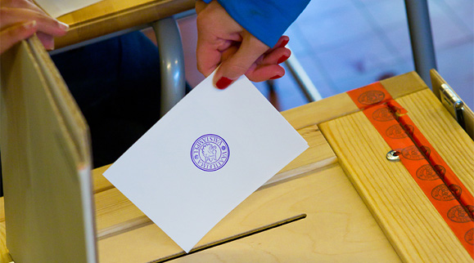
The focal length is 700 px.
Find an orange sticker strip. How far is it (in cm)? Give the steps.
Pixel: (419, 161)
Edge pixels: (365, 87), (473, 257)
Size in pixels = √((473 - 365)² + (257 - 87)²) = 201 px
Physical size ≈ 20.0 cm
Depth = focal length × physical size / size in pixels = 700 × 20.0 / 201 = 69.7 cm
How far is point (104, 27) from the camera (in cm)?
88.4
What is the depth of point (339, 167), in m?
0.721
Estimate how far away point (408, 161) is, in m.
0.700
